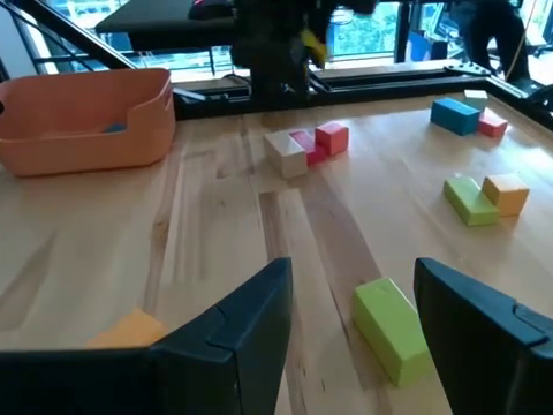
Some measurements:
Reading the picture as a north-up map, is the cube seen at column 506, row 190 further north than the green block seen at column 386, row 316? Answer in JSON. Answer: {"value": "yes"}
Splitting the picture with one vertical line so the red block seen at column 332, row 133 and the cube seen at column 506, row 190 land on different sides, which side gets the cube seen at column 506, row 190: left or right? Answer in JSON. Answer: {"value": "right"}
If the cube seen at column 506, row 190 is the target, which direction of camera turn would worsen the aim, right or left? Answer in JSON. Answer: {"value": "left"}
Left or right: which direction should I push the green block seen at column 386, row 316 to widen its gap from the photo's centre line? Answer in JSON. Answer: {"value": "right"}
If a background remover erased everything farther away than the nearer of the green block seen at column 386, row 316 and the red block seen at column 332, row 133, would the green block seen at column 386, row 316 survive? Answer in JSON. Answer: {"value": "yes"}
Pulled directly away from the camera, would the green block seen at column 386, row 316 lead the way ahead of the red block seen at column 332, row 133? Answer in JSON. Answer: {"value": "no"}
